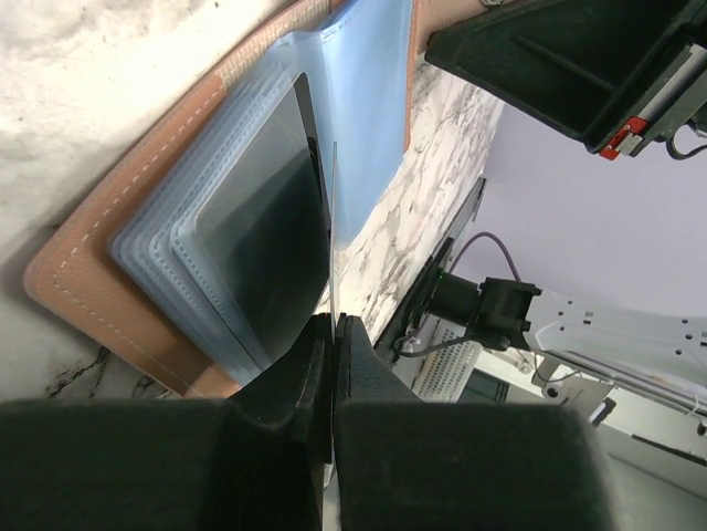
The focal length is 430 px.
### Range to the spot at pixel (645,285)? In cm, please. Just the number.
77.2

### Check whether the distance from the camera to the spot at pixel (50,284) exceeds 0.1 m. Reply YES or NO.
NO

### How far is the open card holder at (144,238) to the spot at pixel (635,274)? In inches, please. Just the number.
34.5

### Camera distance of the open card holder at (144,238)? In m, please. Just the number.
0.081

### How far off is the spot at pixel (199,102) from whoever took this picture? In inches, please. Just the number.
3.7

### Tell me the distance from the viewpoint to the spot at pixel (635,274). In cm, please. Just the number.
77.1

